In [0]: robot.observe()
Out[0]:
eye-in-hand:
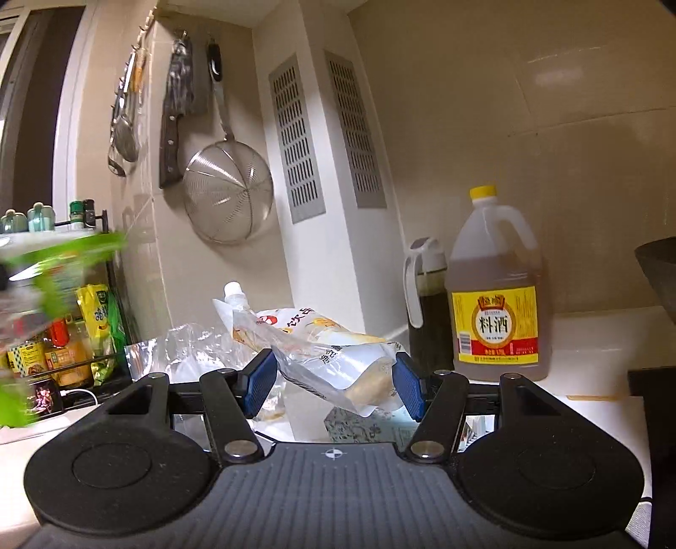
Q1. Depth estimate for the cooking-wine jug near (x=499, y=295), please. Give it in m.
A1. 0.347

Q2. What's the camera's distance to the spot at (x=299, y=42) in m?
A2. 0.445

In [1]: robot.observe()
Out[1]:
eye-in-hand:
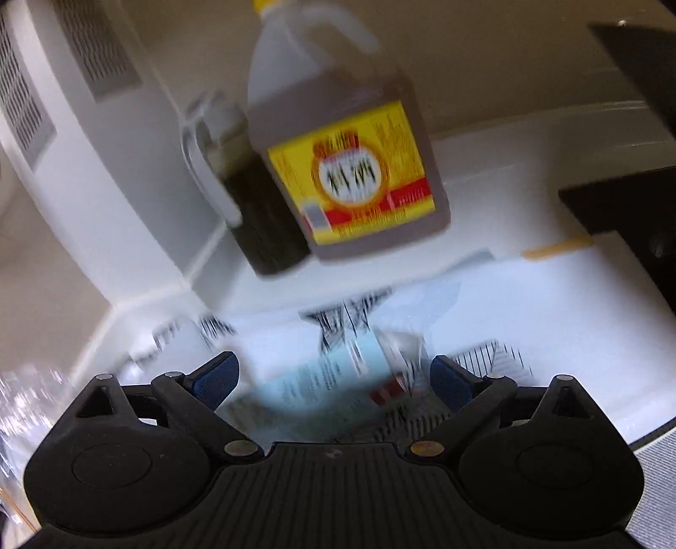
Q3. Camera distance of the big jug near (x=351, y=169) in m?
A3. 0.235

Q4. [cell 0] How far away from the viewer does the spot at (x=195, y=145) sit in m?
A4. 0.423

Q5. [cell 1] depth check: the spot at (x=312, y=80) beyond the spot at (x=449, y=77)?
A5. no

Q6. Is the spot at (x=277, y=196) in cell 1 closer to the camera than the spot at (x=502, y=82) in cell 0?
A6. yes

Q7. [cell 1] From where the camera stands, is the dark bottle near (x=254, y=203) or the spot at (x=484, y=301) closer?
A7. spot at (x=484, y=301)

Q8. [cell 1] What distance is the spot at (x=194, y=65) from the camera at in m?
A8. 0.275

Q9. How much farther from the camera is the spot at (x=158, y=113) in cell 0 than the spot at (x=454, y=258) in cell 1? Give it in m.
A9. 0.141

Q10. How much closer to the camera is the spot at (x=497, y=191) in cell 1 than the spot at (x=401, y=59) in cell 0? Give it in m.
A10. 0.196

